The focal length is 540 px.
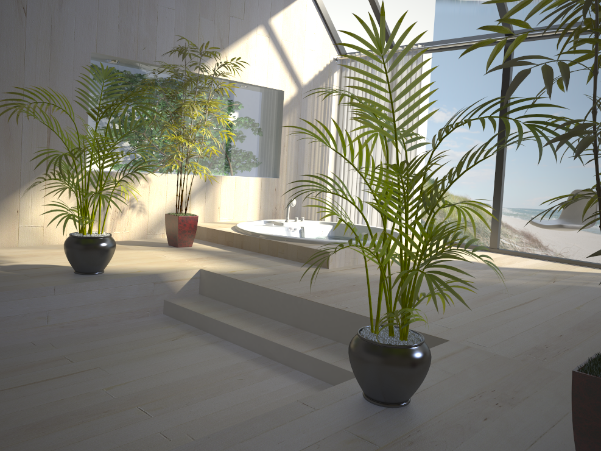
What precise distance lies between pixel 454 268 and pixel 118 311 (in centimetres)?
234

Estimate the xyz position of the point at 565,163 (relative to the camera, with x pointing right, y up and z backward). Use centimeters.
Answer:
(693, 162, -1408)

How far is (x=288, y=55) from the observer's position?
19.3 feet

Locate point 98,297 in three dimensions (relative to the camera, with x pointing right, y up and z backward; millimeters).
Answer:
(-1169, -412, -3141)

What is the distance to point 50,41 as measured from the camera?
13.3 feet

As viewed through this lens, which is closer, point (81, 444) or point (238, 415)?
point (81, 444)

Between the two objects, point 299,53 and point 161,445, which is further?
point 299,53

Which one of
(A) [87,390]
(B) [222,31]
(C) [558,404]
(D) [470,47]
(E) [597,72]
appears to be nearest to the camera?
(E) [597,72]

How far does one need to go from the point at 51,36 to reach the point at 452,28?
1270cm

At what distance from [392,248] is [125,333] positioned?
1981 mm

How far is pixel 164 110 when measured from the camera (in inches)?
193

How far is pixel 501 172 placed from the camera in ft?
17.2

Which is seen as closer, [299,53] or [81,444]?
[81,444]

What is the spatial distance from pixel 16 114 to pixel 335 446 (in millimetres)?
3615

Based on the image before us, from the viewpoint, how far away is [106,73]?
3438mm

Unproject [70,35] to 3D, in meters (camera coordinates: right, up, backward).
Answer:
(-1.81, 1.49, -4.15)

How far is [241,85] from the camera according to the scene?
5507 mm

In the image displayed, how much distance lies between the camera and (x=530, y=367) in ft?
6.99

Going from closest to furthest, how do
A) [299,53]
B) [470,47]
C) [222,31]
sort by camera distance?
[470,47] → [222,31] → [299,53]

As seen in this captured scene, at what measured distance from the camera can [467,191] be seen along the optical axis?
48.8 feet

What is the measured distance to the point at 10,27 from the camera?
3.84m

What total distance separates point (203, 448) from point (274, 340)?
1417mm

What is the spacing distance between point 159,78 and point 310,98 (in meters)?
1.97
